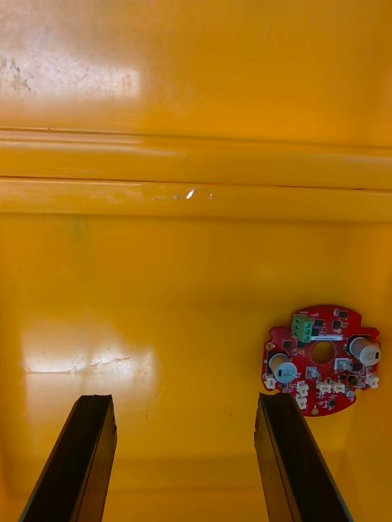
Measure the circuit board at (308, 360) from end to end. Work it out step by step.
True span ~ 8.0 cm
Endpoints: (263, 360), (377, 360)
Apparent span = 377 - 263 = 114 px
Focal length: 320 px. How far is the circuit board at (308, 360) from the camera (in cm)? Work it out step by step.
Distance from the camera = focal length * true span / apparent span = 320 * 8.0 / 114 = 22.5 cm
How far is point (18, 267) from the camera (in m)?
0.215
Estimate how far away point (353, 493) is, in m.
0.279
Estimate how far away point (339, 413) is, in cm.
27.2
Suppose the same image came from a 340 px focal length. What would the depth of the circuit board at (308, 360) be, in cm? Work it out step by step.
Distance from the camera = focal length * true span / apparent span = 340 * 8.0 / 114 = 23.9 cm
